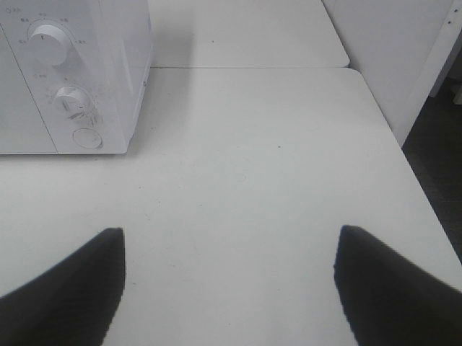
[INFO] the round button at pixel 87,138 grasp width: 4 centimetres
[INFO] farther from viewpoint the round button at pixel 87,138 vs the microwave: the round button
